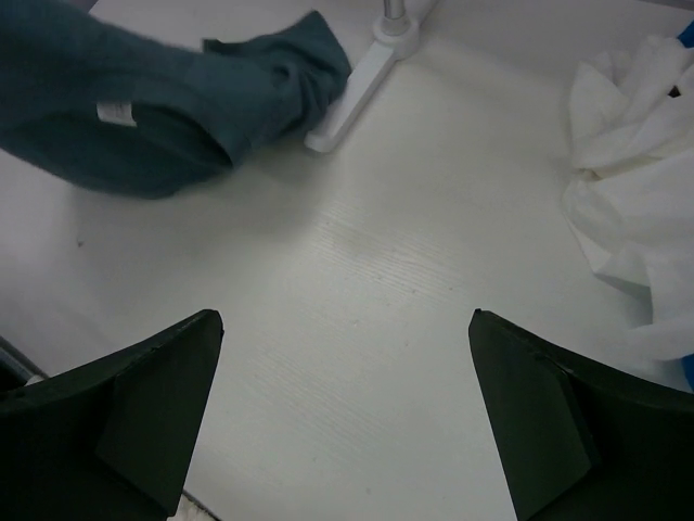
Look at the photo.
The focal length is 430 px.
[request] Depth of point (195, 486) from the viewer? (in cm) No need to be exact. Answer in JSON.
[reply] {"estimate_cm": 40}
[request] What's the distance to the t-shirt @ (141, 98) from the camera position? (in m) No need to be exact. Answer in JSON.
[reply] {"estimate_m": 0.37}
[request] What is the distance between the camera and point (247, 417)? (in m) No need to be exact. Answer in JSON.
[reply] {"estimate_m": 0.41}
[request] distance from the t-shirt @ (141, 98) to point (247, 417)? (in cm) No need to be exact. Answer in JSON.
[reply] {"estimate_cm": 31}
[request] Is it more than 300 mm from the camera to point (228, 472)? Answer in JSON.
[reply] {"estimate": true}
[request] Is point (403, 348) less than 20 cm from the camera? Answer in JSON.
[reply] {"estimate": false}
